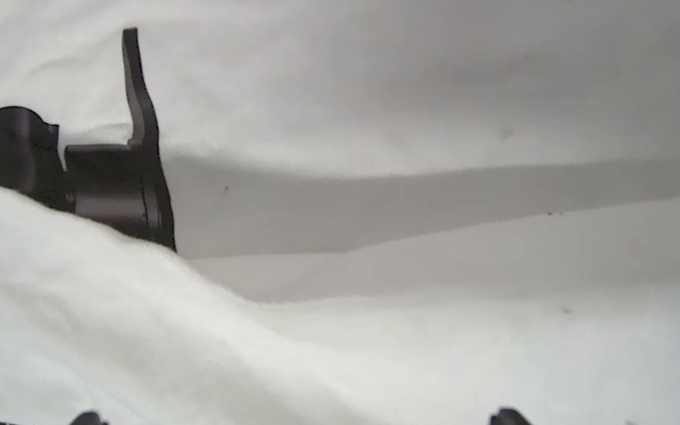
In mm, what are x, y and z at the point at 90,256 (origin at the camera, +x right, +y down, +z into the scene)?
(-98, 15, 204)

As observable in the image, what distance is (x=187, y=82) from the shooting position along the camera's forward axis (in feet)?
0.576

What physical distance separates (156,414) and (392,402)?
9.5cm

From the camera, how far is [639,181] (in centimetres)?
15.0

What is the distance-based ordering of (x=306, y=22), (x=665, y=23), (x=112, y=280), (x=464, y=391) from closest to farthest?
(x=665, y=23) < (x=306, y=22) < (x=464, y=391) < (x=112, y=280)

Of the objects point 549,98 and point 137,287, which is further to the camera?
point 137,287

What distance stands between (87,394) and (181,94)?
0.426 ft

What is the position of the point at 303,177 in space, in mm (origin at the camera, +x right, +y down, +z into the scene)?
(-13, -12, 174)

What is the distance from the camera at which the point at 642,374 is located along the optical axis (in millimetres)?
165

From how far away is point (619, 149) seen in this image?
0.149 meters

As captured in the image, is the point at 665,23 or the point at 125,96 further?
the point at 125,96

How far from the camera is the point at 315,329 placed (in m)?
0.189

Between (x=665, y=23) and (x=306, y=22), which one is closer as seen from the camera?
(x=665, y=23)

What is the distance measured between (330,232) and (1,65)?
5.71 inches

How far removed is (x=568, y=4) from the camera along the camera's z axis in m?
0.142

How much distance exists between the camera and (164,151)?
185 mm

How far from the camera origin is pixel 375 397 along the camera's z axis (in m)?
0.190

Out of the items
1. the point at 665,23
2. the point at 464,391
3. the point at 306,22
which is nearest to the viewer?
the point at 665,23

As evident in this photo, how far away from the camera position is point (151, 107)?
0.182 metres

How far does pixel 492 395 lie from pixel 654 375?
1.77 inches

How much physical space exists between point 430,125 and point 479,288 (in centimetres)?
4.9

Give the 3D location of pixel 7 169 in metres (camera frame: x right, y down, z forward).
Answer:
(-0.136, -0.017, 0.206)

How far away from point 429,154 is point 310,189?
0.040 metres
